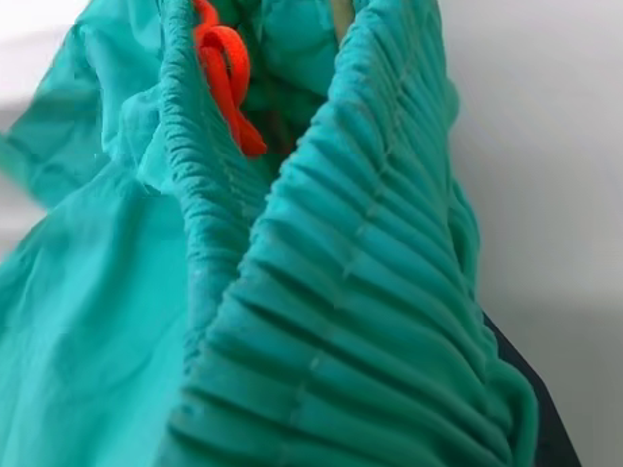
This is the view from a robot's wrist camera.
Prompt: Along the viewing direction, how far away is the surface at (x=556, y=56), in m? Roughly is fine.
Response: 0.22 metres

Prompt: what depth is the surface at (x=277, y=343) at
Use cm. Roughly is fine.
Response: 6 centimetres

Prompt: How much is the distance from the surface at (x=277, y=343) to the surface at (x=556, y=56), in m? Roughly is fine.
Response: 0.21 metres

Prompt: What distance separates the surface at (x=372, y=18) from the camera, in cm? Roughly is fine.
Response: 7 centimetres

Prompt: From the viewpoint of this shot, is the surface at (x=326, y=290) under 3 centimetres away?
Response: No

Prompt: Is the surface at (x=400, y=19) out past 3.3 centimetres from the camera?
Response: Yes

